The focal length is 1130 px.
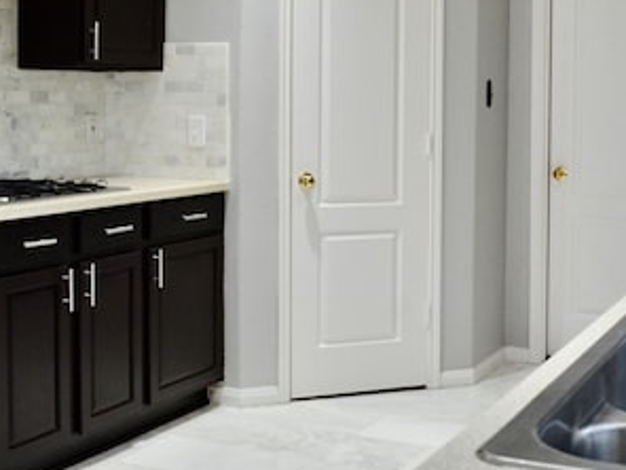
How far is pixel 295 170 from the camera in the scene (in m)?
4.70

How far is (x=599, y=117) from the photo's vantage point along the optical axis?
515 centimetres

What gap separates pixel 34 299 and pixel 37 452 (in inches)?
19.1

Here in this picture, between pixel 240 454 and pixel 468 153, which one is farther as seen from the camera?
pixel 468 153

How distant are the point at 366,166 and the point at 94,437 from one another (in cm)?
157

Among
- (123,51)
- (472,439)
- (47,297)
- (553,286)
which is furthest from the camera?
(553,286)

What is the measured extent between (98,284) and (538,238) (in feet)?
7.32

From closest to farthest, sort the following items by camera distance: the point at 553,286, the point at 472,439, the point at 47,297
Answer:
1. the point at 472,439
2. the point at 47,297
3. the point at 553,286

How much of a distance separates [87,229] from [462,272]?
180 cm

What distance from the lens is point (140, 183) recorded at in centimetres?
450

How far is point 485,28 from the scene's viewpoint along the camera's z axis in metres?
5.01

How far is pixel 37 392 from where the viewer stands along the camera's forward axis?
3758 mm

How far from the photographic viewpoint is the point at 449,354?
16.5 ft

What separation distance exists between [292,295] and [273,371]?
1.04 feet

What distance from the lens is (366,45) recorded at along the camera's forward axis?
4.75 m

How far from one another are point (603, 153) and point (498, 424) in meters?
4.05

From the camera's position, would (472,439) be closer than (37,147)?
Yes

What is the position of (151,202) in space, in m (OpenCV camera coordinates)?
(-0.59, -0.12, 4.25)

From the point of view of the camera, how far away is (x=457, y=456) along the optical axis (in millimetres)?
1207

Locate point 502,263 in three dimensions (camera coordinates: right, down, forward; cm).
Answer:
(90, 14, 537)

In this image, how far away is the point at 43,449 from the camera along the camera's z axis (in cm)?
380

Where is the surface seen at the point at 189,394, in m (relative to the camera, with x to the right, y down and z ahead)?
(-0.48, 0.62, 4.57)

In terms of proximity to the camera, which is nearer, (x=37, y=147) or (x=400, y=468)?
(x=400, y=468)
